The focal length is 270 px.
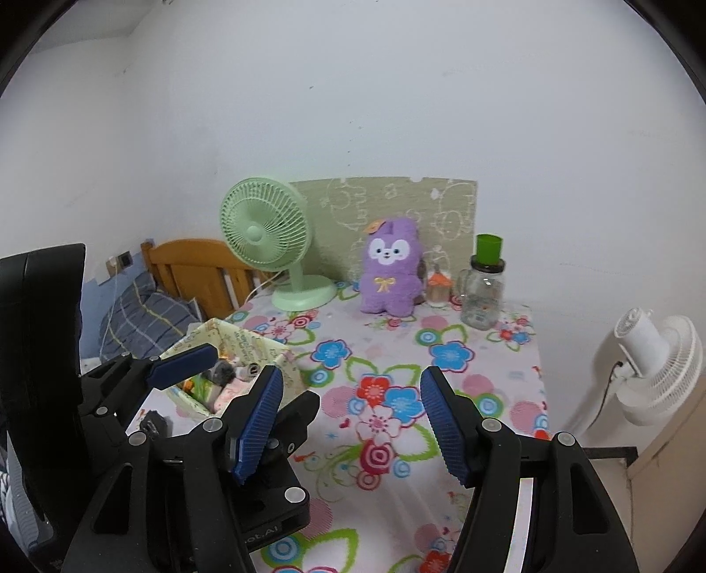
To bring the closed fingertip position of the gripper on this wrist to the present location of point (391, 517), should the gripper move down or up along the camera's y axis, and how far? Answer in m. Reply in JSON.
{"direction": "down", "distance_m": 0.205}

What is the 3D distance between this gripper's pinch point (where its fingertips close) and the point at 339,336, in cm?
41.6

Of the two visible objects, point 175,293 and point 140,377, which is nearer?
point 140,377

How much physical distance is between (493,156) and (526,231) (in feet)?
0.602

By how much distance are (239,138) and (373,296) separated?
0.627 metres

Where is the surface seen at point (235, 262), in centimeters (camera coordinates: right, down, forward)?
(-39.7, -13.8, 87.0)

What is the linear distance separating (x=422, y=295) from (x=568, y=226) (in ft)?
1.324

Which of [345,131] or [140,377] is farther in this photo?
[345,131]

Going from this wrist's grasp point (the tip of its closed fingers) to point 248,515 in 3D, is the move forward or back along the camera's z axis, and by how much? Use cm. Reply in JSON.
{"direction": "back", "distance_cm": 6.9}

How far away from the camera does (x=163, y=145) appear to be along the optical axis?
2.612ft

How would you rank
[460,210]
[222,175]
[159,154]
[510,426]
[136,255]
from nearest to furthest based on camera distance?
[510,426]
[460,210]
[222,175]
[159,154]
[136,255]

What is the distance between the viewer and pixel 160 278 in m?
1.186

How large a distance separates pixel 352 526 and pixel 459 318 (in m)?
0.457

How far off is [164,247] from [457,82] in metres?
1.296

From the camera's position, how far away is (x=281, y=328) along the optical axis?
0.587 meters

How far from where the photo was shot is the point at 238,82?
1.855 ft

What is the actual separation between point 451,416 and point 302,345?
0.468m

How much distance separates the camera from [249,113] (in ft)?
2.009

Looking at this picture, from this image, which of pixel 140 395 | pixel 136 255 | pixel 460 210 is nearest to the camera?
pixel 140 395

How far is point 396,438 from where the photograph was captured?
0.330m

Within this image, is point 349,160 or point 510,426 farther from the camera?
point 349,160

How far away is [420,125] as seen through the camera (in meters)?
0.490

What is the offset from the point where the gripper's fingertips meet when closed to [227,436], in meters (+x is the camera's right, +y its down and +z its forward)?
(-0.039, 0.005, -0.059)

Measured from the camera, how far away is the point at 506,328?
1.665ft

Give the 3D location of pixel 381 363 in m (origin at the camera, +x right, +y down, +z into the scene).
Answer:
(0.053, 0.108, 0.465)

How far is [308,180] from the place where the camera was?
66.2 cm

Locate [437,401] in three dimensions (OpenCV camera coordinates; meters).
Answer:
(0.033, 0.038, 0.095)
